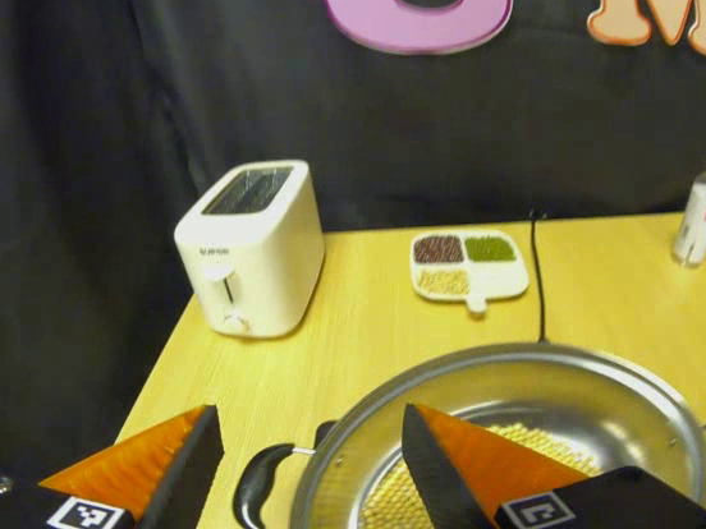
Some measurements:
The vector from the light wooden table at column 640, row 297 to the white toaster at column 251, row 248 has a length of 20.3 inches.
The vector from point column 493, row 516 to point column 118, row 63 has a length of 25.1 inches.
The vector from point column 468, row 290 to point column 522, row 400 has a length of 10.0 inches.
The vector from point column 572, row 231 to point column 143, row 113 has a length of 28.2 inches.
The camera's distance to the light wooden table at column 640, row 297 is greater than its distance to the white toaster at column 251, row 248 by 3.2 inches.
The depth of point column 468, row 290 is 20.1 inches.
When point column 493, row 516 and point column 572, row 231 are compared by camera distance, the farther is point column 572, row 231.
In this image, the depth of point column 522, row 400 is roughly 10.5 inches.
